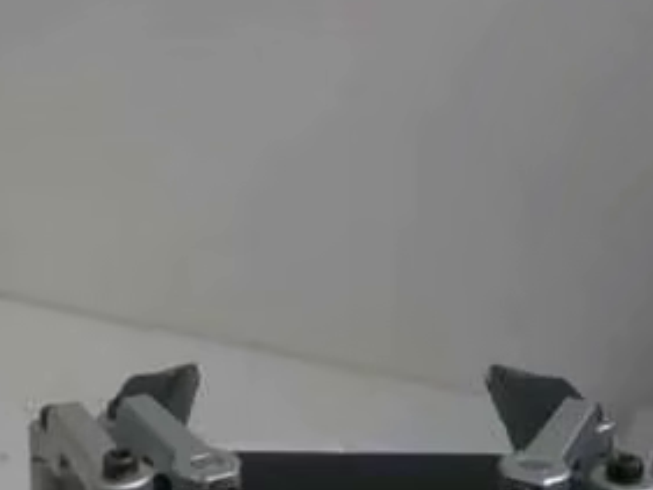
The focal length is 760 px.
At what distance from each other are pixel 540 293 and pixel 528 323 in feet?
0.079

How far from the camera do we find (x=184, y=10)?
0.514 m

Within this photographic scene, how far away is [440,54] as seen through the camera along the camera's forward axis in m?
0.509

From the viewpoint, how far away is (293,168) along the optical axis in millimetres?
536

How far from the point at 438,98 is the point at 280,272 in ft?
0.550

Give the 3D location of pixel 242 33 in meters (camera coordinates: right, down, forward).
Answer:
(-0.058, -0.146, 0.516)

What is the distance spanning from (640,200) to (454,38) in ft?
0.557

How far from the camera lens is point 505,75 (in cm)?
51.0

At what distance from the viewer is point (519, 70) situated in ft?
1.667

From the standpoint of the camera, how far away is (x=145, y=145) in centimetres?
53.9

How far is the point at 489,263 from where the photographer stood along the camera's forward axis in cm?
54.4

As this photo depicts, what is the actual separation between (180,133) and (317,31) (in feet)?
0.395

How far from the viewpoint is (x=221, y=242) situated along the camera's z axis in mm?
553

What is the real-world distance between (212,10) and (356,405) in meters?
0.288

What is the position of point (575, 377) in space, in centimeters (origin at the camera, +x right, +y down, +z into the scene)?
(18.1, 9.5, 56.3)

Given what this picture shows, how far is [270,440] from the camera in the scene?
45.9 centimetres

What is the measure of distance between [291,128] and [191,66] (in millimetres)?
82

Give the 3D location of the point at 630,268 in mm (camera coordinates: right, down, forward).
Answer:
(213, 16, 537)
